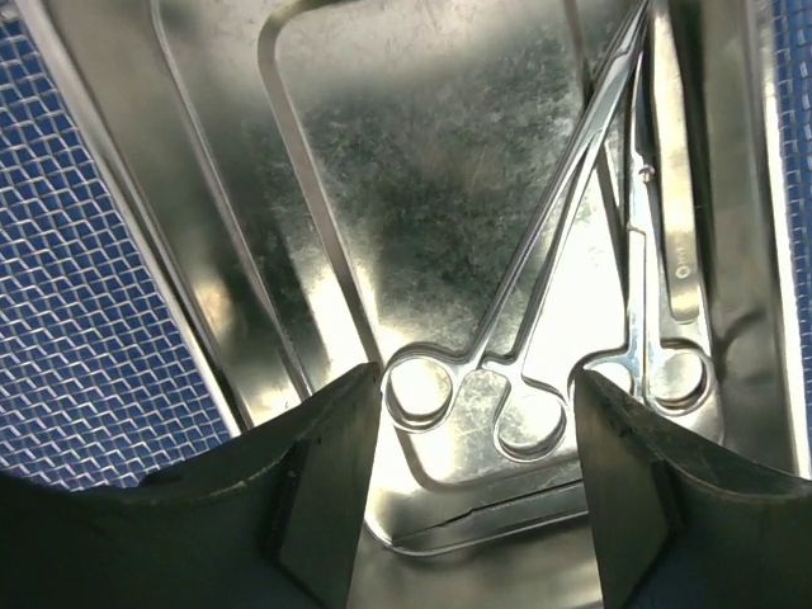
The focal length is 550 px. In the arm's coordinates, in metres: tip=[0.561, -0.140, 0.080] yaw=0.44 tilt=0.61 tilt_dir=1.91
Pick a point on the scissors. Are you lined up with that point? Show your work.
Scissors: at (459, 362)
Going straight down, the gripper lands at: (468, 328)
Error right in the image ≈ -0.002 m
Error up in the image ≈ -0.012 m
Image right, in the arm's axes = (cos(yaw), sin(yaw)) = (cos(0.44), sin(0.44)) = (0.905, 0.426)
Image up, in the arm's axes = (-sin(yaw), cos(yaw)) = (-0.426, 0.905)
Move = error right × image right + error up × image up = -0.002 × (0.905, 0.426) + (-0.012) × (-0.426, 0.905) = (0.003, -0.012) m
Goal = tip + move = (0.561, -0.140) + (0.003, -0.012) = (0.564, -0.152) m
Distance to move = √(0.003² + (-0.012)²) = 0.012 m
Lined up (within 0.02 m)? 0.012 < 0.02, so yes
